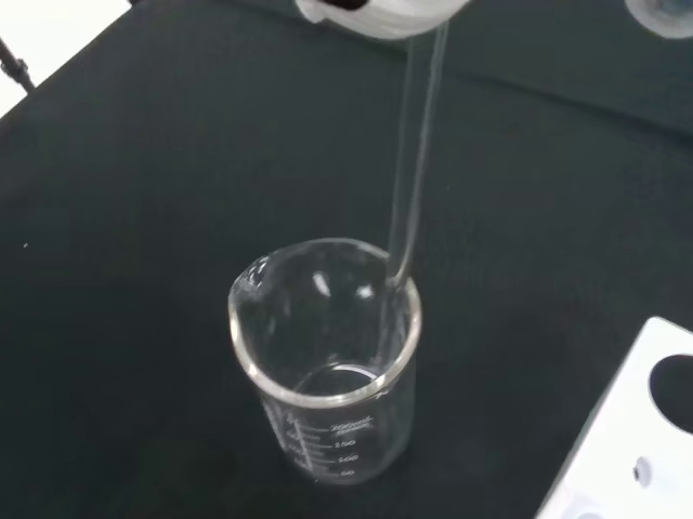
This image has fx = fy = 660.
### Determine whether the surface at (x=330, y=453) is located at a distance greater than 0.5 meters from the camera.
Nope

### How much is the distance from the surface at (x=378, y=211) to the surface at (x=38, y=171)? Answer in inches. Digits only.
8.5

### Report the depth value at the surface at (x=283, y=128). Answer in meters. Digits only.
0.432

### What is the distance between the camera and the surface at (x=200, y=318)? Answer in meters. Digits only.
0.351

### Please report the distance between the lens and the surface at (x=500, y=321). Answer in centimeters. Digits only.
34.0

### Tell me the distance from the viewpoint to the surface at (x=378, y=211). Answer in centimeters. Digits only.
38.7

